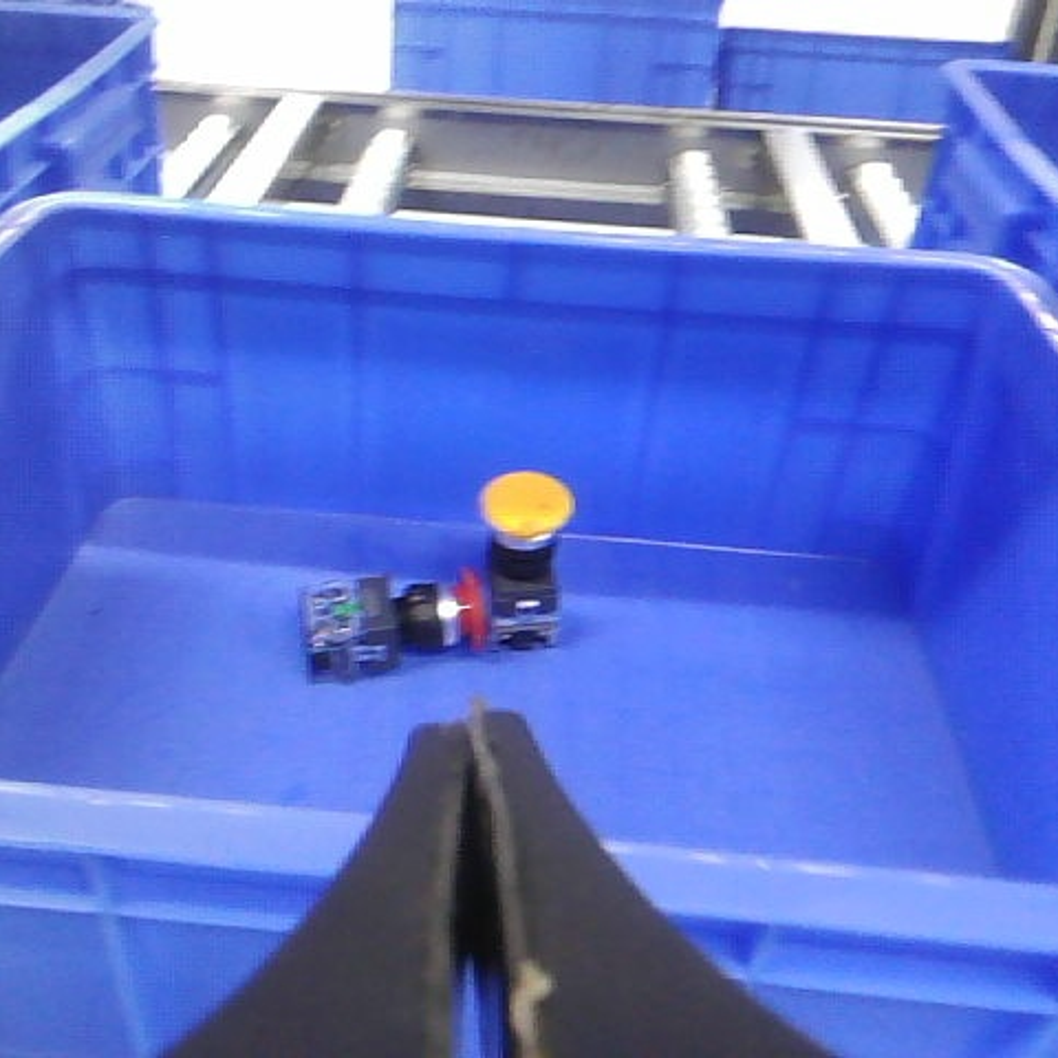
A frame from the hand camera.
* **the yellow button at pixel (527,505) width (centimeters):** 3.7
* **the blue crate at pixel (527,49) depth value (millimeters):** 1323
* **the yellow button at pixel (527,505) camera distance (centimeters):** 44.3
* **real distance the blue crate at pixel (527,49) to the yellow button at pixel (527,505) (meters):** 1.042
